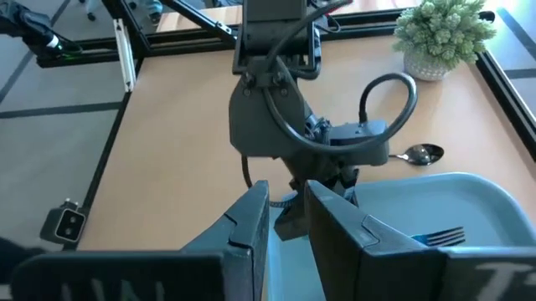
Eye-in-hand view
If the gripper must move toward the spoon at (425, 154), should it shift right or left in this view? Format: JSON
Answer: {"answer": "right"}
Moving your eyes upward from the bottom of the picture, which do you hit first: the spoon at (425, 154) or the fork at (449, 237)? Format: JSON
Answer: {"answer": "the fork"}
